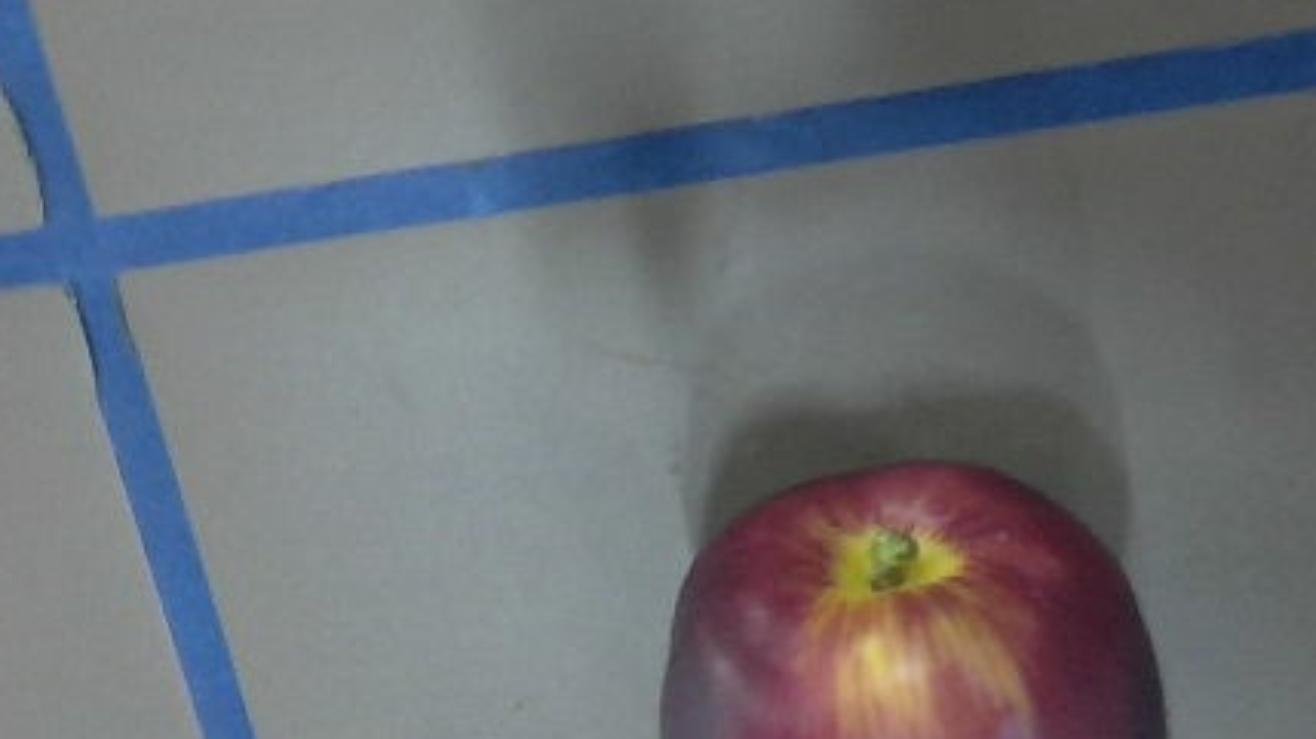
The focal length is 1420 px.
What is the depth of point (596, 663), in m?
0.262
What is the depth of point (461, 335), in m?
0.247
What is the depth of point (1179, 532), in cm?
25.2
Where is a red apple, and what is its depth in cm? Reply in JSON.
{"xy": [915, 716], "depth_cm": 20.2}
